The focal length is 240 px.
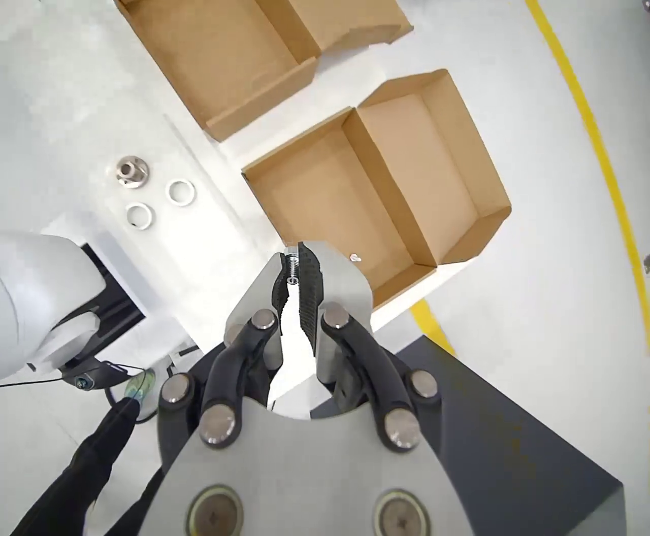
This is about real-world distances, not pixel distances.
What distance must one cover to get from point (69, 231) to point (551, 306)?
2321 millimetres

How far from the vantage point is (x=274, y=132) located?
0.444 meters

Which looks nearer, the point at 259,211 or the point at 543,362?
the point at 259,211

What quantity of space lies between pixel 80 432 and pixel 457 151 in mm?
2008

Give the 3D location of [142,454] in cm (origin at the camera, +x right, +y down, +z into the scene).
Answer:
(-86.1, 97.8, 116.8)

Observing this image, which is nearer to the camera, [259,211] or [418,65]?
[259,211]

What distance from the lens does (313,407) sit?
130.0 centimetres

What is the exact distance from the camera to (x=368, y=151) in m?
0.427

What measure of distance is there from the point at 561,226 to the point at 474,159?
4.469 ft

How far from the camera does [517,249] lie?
1.307m

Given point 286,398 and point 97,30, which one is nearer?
point 97,30

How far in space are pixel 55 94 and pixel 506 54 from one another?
5.943 feet

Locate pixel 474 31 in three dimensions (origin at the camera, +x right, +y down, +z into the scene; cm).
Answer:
(80.9, -115.9, 111.7)

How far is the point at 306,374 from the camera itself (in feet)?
1.634

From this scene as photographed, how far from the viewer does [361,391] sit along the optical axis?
7.2 cm

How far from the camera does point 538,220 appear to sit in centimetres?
129.2

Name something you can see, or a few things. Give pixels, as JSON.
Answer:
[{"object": "bolt", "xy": [291, 266]}]

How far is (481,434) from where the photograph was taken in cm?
71.7
